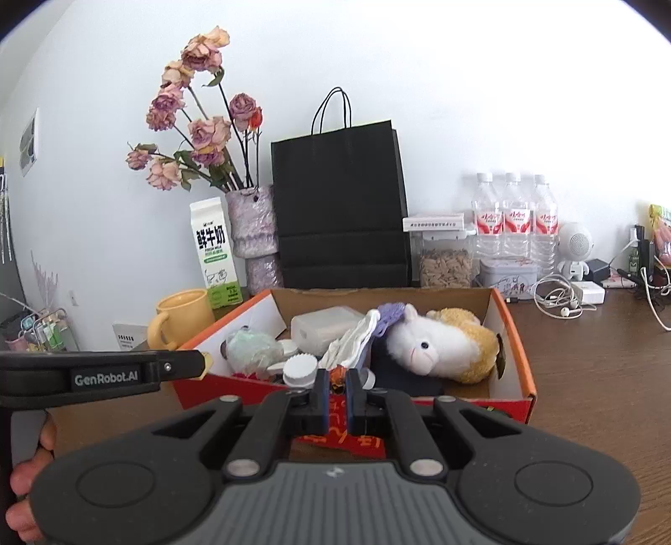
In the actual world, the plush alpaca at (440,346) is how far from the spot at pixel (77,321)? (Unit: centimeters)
roughly 179.4cm

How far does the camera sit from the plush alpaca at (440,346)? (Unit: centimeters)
roughly 26.3cm

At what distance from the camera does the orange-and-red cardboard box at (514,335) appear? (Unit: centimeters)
roughly 24.5cm

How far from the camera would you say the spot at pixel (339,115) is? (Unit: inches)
roughly 23.2in

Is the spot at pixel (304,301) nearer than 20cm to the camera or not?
no

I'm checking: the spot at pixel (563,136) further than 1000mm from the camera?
no

